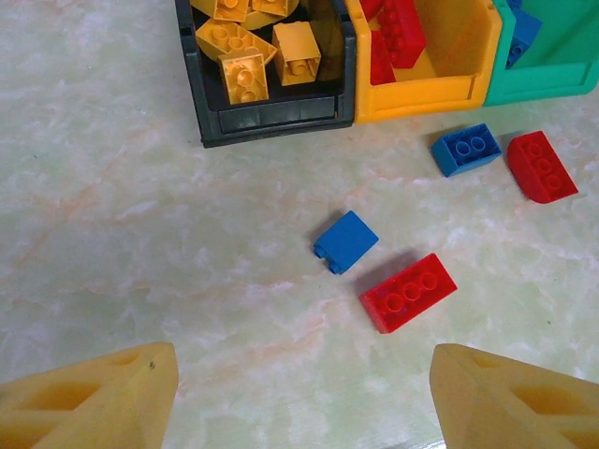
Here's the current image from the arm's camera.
> 9 cm of clearance, enough for the blue brick seen at (348,238)? (yes/no)
Yes.
> What does the red lego seen at (423,284) measure lengthwise in centimetres?
Around 6.6 cm.
> Is the orange bin seen at (454,61) nearer the camera than the blue brick seen at (348,238), or is it the reverse?
The blue brick.
> The red lego seen at (423,284) — how wide is it in reality in centimetres?
Around 3.2 cm.
> I want to know how far the red lego seen at (423,284) is from the camera. In centimetres, please.
Around 27.1 cm.
> Compute the norm of the vector from the red lego seen at (423,284) to the orange bin seen at (454,61). In centimetres, please.
Around 20.7 cm.
